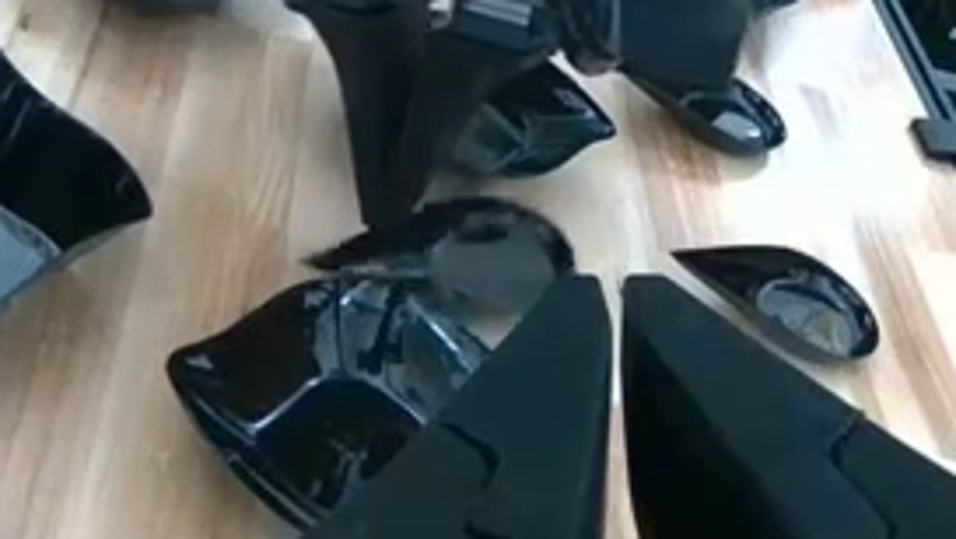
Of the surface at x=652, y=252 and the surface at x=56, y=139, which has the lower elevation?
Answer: surface at x=652, y=252
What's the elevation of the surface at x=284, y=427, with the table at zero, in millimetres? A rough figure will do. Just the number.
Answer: 26
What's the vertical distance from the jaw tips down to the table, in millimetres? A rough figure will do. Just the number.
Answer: 203
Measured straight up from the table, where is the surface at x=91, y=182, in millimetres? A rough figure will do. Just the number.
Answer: 27
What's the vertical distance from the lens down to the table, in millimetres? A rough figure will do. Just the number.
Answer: 281
